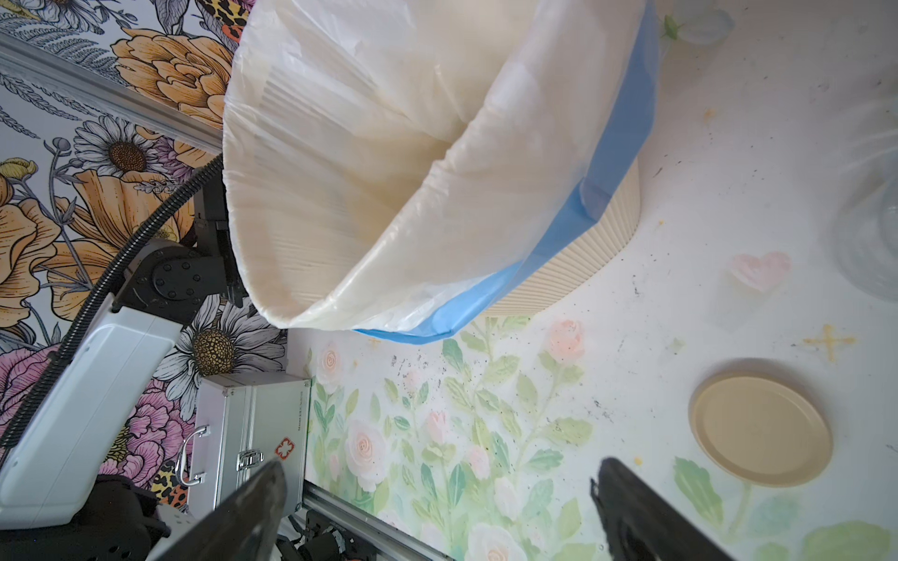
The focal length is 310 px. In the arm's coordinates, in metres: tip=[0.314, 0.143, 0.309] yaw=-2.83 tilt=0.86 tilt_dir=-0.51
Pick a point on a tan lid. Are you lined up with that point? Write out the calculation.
Tan lid: at (759, 429)
Spot straight below the gripper: (619, 377)
Offset right in the picture ≈ 0.101 m
Offset up in the picture ≈ -0.029 m
Picture right, in the arm's axes = (cos(yaw), sin(yaw)) = (cos(-2.83), sin(-2.83)) = (-0.952, -0.307)
Picture up, in the arm's axes = (-sin(yaw), cos(yaw)) = (0.307, -0.952)
Move = offset right × picture right + offset up × picture up = 0.101 × (-0.952, -0.307) + (-0.029) × (0.307, -0.952) = (-0.105, -0.003) m
Goal = tip + move = (0.314, 0.143) + (-0.105, -0.003) = (0.209, 0.140) m
Distance to move = √((-0.105)² + (-0.003)²) = 0.105 m
Lined up (within 0.02 m)? 0.105 ≥ 0.02, so no
